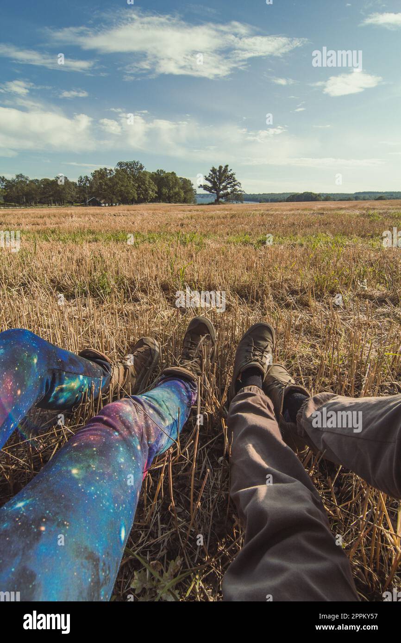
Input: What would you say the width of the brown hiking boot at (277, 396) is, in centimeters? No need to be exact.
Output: Maybe 11 centimeters.
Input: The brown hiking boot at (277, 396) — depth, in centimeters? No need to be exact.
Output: 100 centimeters or so.
